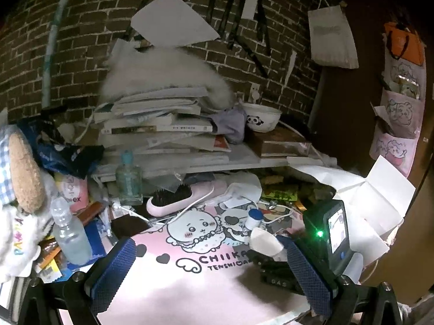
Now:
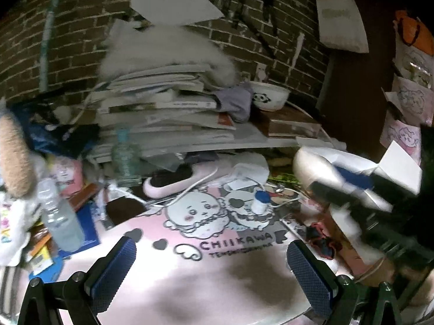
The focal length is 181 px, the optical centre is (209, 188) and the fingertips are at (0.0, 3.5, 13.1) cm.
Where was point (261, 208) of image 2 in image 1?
[255, 224]
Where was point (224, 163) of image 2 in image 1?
[219, 183]
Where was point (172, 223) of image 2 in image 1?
[173, 239]
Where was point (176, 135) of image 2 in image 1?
[175, 157]
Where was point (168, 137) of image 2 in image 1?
[168, 159]
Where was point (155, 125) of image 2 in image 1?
[156, 147]
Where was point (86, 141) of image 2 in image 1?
[92, 161]
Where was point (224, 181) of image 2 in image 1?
[220, 200]
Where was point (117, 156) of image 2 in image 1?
[121, 177]
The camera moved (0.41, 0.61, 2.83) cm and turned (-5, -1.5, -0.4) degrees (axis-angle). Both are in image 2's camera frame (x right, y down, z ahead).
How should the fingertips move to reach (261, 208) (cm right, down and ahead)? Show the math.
Match in image 1: (255, 224)
Lens distortion: small
With the camera's turn undone = (255, 224) rotated by (5, 1.5, 0.4) degrees = (259, 208)
Disparity in x = 259 − 261 = -2 px, too small to triangulate
Depth ≈ 30.9 cm
Right of the camera ≈ 9.2 cm
Down from the camera ≈ 3.6 cm
Offset = (right, down, depth) − fingertips = (9.2, 3.6, 30.9) − (0.0, 3.5, 13.1) = (9.2, 0.1, 17.8) cm
Between the fingers? no
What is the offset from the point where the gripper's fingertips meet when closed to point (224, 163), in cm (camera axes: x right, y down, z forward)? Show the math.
Match in image 1: (219, 183)
Lens distortion: small
With the camera's turn undone = (219, 183) rotated by (5, 1.5, 0.4) degrees = (224, 167)
Disparity in y = 167 − 163 = 4 px, too small to triangulate
Depth ≈ 38.3 cm
Right of the camera = (x − centre x) × depth / focal length = (224 − 209) × 38.3 / 181 = 3.2 cm
Down from the camera = (y − centre y) × depth / focal length = (163 − 188) × 38.3 / 181 = -5.3 cm
Offset = (right, down, depth) − fingertips = (3.2, -5.3, 38.3) − (0.0, 3.5, 13.1) = (3.2, -8.8, 25.2) cm
Between the fingers? no
